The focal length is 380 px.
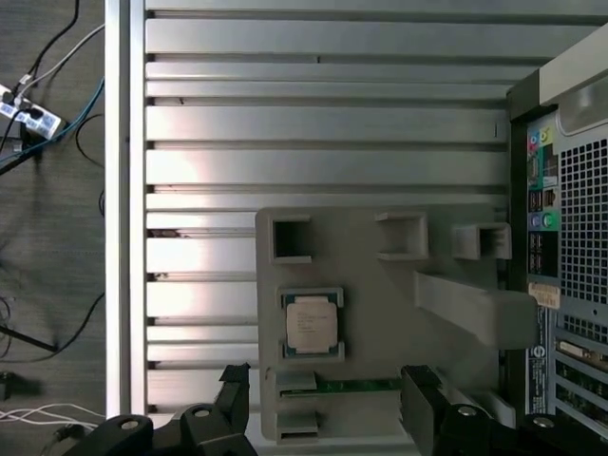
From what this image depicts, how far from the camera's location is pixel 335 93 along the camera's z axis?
34.4cm

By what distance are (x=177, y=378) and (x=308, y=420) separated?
4.89 inches

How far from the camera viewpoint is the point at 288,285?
336 mm

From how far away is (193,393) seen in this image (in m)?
0.341

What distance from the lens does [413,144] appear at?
13.67 inches

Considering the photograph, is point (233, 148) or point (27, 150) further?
point (27, 150)

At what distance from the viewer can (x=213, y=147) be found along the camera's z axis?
342mm

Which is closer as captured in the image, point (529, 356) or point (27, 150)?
point (529, 356)

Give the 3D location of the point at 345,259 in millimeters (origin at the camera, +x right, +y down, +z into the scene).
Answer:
(37, 24, 338)

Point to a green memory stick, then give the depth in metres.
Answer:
[356, 386], 0.329 metres

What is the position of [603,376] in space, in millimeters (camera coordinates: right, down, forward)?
(208, 100, 258)

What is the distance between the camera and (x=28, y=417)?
1.150m

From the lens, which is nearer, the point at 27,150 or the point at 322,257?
the point at 322,257

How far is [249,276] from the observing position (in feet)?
1.123

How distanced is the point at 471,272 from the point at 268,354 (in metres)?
0.199

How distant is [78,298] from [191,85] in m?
1.055

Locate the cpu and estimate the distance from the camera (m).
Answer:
(313,324), 0.322 m

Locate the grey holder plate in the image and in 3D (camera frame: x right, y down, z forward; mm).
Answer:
(380, 304), at (69, 65, 339)

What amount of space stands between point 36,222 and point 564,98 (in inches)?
52.70

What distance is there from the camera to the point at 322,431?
0.337m
